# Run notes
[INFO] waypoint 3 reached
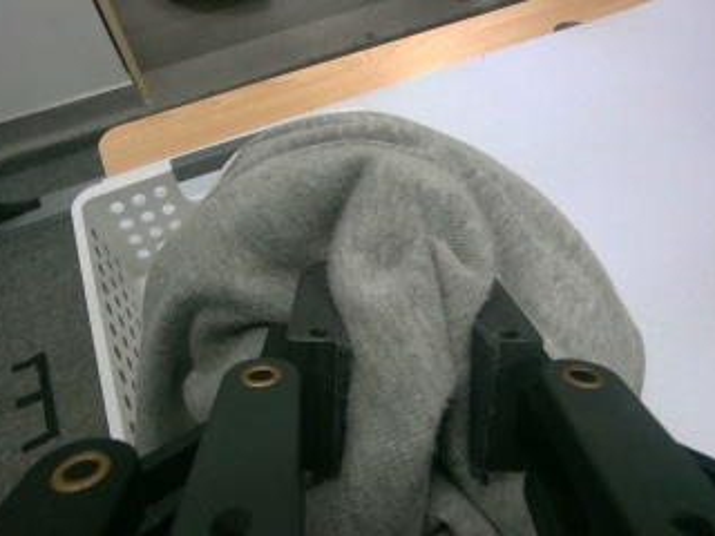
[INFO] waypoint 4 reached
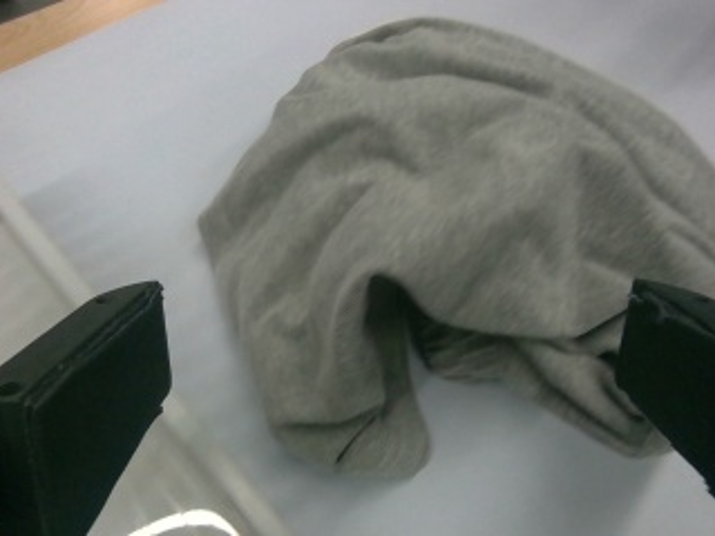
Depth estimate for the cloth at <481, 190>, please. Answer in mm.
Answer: About 142 mm
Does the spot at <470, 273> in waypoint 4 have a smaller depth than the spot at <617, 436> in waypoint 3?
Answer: No
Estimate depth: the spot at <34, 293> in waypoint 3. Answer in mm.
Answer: About 1151 mm
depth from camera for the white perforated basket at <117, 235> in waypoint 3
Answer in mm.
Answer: About 334 mm
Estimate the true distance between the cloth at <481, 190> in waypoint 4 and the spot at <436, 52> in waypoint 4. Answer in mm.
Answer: About 96 mm
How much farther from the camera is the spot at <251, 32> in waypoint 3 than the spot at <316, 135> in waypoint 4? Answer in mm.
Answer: 1501 mm
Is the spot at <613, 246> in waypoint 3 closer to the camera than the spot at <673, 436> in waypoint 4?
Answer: No
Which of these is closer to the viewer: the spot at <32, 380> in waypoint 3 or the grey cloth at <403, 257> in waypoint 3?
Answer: The grey cloth at <403, 257> in waypoint 3
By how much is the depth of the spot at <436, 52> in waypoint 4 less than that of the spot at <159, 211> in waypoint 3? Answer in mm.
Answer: 130 mm
